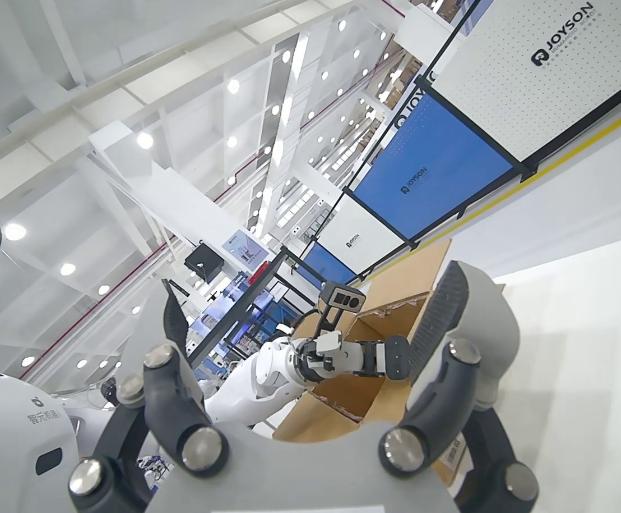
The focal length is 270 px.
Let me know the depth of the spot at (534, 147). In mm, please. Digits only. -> 1953
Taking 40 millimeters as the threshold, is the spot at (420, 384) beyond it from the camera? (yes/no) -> yes
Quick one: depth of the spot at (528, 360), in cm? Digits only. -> 38.6
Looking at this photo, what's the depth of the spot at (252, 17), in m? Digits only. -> 4.381
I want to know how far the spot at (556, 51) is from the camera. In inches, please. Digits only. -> 56.9
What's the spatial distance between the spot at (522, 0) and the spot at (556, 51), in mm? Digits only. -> 369
